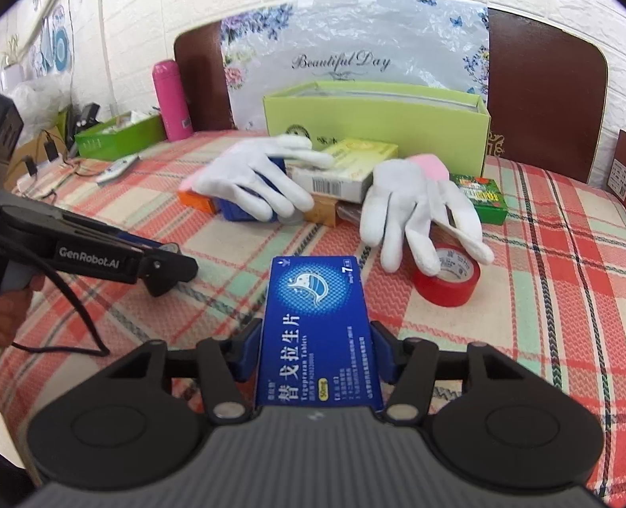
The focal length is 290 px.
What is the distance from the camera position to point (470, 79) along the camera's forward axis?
343 millimetres

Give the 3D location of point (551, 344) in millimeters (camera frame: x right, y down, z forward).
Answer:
(163, 62, 146)

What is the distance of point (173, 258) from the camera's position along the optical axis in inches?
6.56

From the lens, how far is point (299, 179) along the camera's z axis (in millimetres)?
259

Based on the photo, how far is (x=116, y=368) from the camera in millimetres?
66

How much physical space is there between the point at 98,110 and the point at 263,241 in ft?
2.85

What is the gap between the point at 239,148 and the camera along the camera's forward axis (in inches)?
10.97

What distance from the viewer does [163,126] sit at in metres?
0.60

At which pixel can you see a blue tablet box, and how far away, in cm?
(318,314), 13.8 cm

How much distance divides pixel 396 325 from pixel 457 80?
393 millimetres

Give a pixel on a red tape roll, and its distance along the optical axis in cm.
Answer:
(450, 283), 17.8 cm

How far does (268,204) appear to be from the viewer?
0.764 feet

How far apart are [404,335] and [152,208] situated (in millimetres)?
323

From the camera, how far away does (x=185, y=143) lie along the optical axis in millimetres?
527

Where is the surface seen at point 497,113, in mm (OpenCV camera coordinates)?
(286, -218, 354)

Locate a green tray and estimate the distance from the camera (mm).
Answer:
(119, 136), 502 mm

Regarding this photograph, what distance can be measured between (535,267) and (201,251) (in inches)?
11.75

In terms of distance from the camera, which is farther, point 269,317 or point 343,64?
point 343,64

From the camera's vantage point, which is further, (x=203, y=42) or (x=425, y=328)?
(x=203, y=42)

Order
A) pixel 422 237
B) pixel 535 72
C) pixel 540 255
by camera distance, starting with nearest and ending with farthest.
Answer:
pixel 422 237
pixel 540 255
pixel 535 72

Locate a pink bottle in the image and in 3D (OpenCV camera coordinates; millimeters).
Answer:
(171, 100), at (-315, -342, 541)
